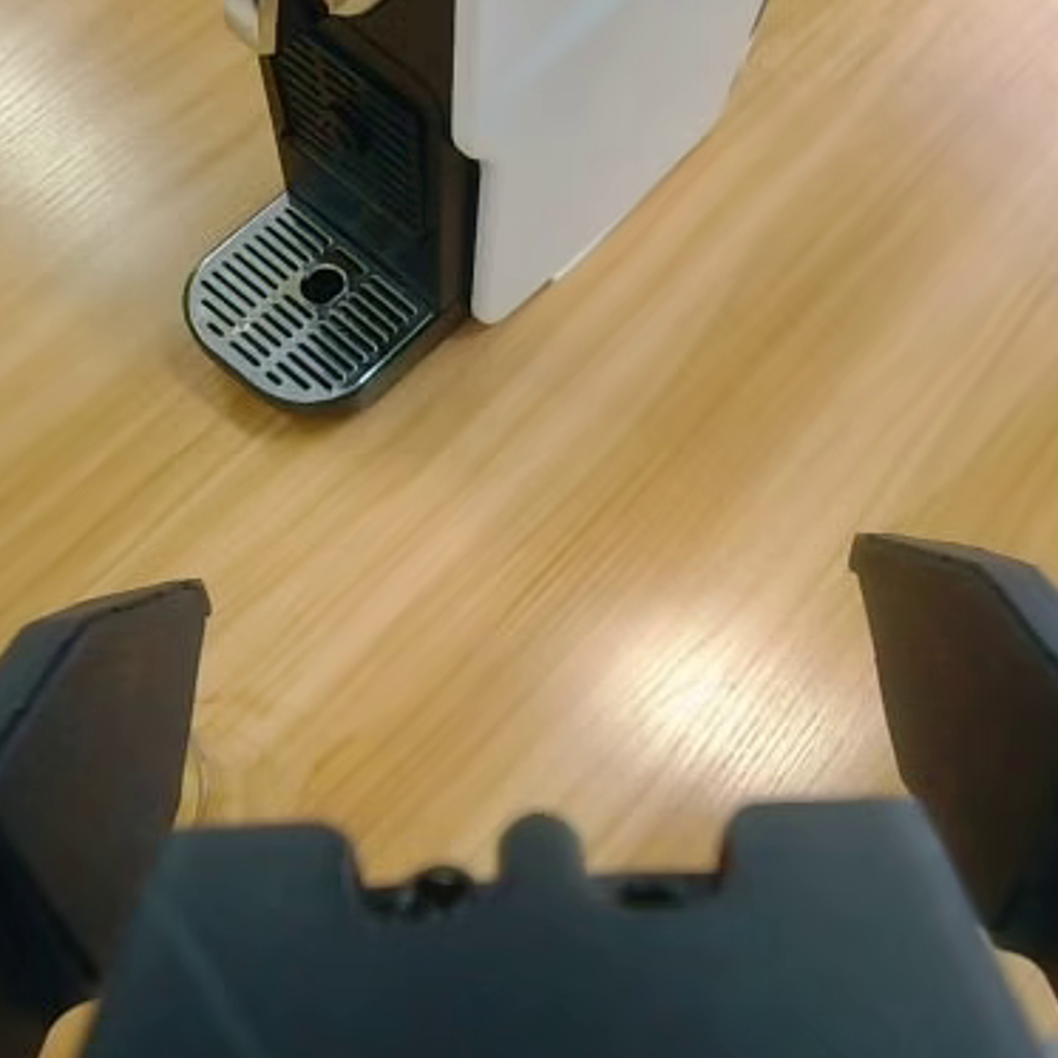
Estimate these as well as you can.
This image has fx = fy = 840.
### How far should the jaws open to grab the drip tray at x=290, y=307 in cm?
8.3

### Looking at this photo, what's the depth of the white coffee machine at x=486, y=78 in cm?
24.1

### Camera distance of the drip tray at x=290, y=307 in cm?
33.4

